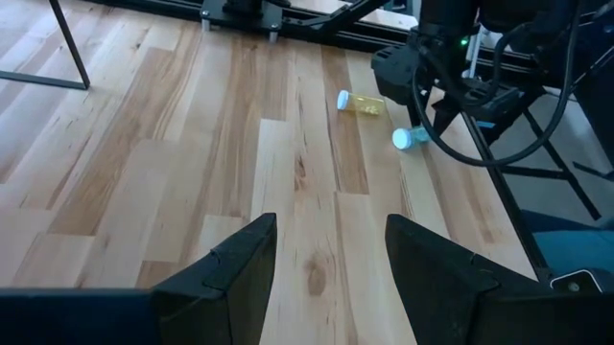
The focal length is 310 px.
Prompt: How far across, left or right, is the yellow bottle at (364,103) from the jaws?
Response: 65 millimeters to the right

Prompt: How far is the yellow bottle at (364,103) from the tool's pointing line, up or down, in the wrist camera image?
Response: 1 millimeter up

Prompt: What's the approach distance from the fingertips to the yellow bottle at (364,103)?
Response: about 345 millimeters

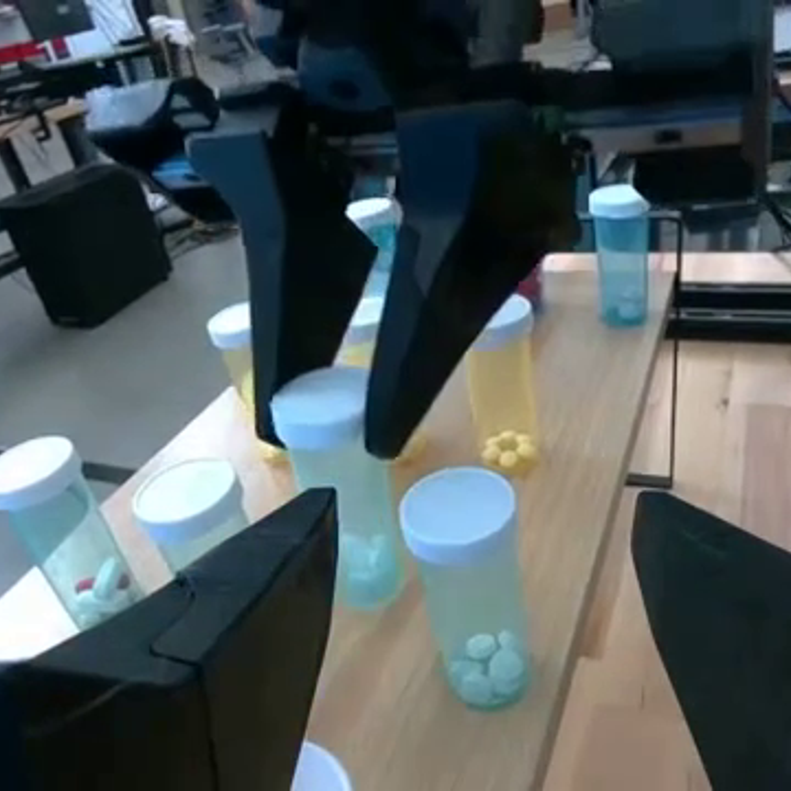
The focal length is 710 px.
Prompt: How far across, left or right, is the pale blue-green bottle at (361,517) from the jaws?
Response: 29 millimeters to the left

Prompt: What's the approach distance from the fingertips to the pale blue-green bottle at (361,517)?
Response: about 66 millimeters

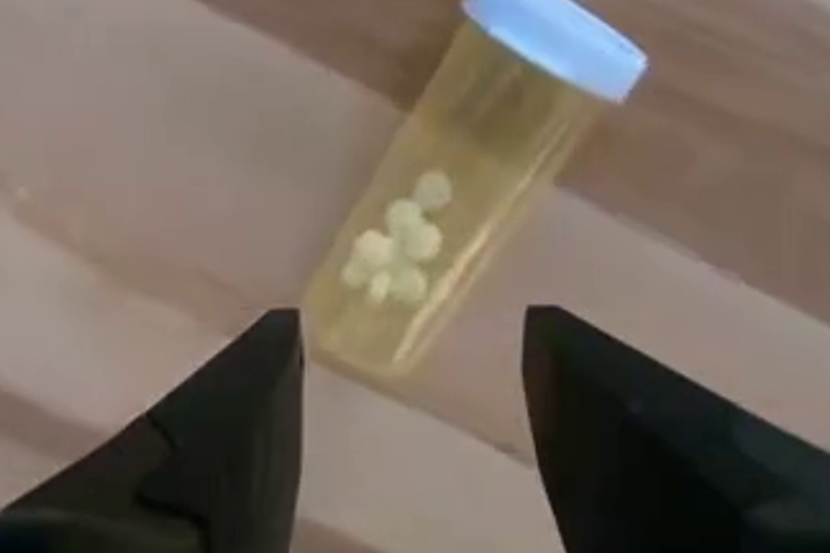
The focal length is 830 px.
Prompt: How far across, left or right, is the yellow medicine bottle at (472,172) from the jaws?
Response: 11 millimeters to the right

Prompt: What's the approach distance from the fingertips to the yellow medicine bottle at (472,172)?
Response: about 38 millimeters

